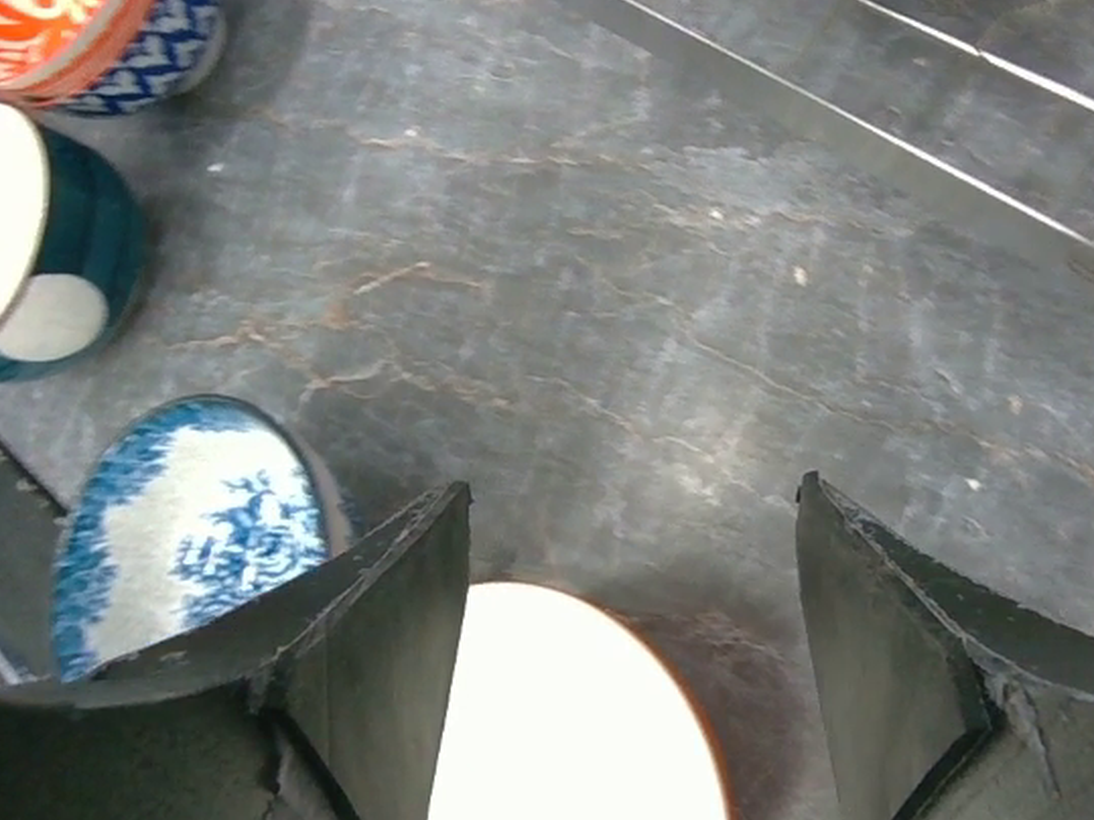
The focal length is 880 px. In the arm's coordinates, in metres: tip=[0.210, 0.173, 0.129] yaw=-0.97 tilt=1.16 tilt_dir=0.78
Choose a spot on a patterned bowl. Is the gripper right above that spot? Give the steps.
Patterned bowl: at (3, 254)
Spot straight below the gripper: (791, 545)
Error right in the image ≈ -0.283 m
Error up in the image ≈ 0.114 m
Image right, in the arm's axes = (cos(yaw), sin(yaw)) = (cos(-0.97), sin(-0.97)) = (0.565, -0.825)
Image up, in the arm's axes = (-sin(yaw), cos(yaw)) = (0.825, 0.565)
Move = error right × image right + error up × image up = -0.283 × (0.565, -0.825) + 0.114 × (0.825, 0.565) = (-0.066, 0.298) m
New position = tip + move = (0.210, 0.173) + (-0.066, 0.298) = (0.144, 0.471) m
Length of the move = √((-0.066)² + 0.298²) = 0.305 m
Lined up (within 0.02 m)? 0.305 ≥ 0.02, so no
